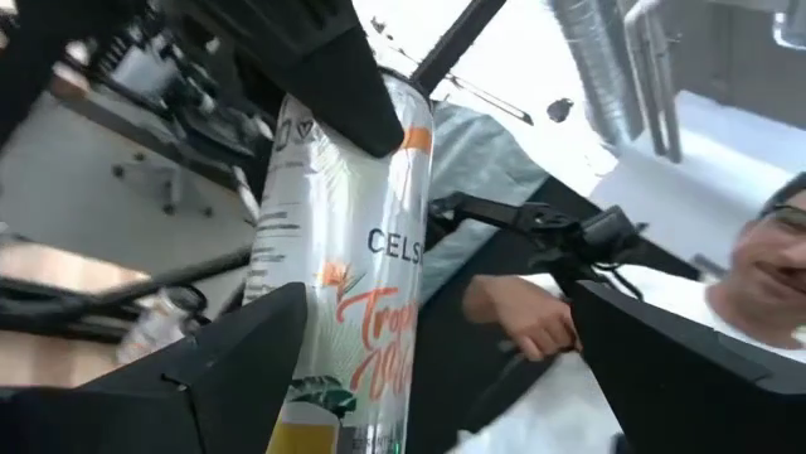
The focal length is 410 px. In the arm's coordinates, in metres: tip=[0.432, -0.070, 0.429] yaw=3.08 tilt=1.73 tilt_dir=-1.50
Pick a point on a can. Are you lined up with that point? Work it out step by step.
Can: pixel (354, 290)
Where the gripper would land, going straight down: (361, 397)
Offset right in the image ≈ -0.020 m
Offset up in the image ≈ 0.011 m
Image right, in the arm's axes = (cos(yaw), sin(yaw)) = (cos(3.08), sin(3.08)) = (-0.998, 0.062)
Image up, in the arm's axes = (-sin(yaw), cos(yaw)) = (-0.062, -0.998)
Move = offset right · image right + offset up · image up = -0.020 · (-0.998, 0.062) + 0.011 · (-0.062, -0.998) = (0.019, -0.012) m
New position = tip + move = (0.432, -0.070) + (0.019, -0.012) = (0.451, -0.082) m
Length of the move = √(0.019² + (-0.012)²) = 0.022 m
Lined up (within 0.02 m)? 0.022 ≥ 0.02, so no
